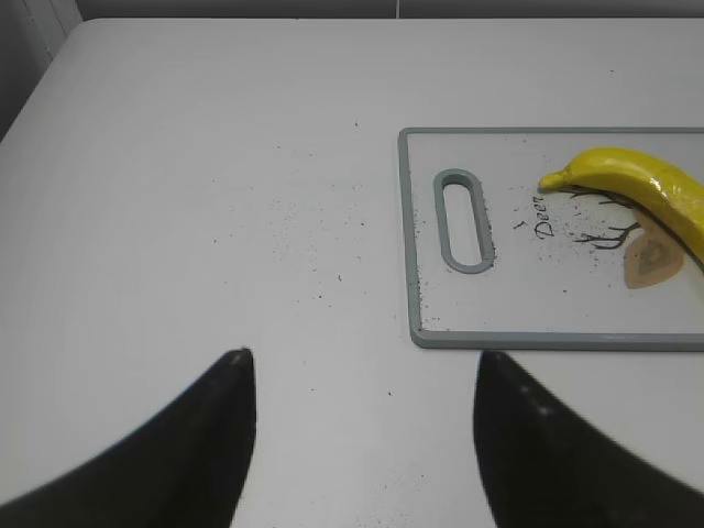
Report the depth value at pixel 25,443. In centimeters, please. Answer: It's 33.0 cm away.
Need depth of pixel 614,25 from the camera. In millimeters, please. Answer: Roughly 624 mm from the viewpoint.
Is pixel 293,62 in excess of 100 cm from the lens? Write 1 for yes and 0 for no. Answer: 0
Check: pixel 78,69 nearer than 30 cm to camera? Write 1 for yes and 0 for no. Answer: 0
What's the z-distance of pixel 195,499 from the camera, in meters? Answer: About 0.096 m.
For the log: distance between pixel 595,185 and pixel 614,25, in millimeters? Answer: About 289 mm apart.
